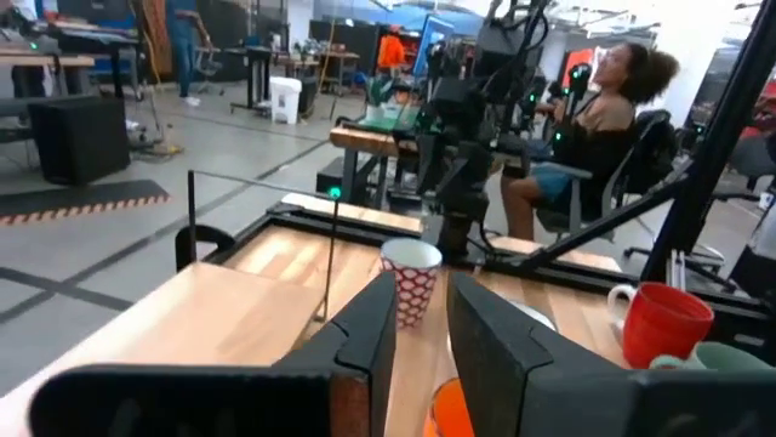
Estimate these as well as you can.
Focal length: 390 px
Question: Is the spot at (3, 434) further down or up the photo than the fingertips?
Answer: down

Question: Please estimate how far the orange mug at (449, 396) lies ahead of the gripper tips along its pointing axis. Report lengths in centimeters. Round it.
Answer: approximately 16cm

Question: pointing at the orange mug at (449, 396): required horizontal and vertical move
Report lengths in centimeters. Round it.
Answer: 4cm right, 19cm down

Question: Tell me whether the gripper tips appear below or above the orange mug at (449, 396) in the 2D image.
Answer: above

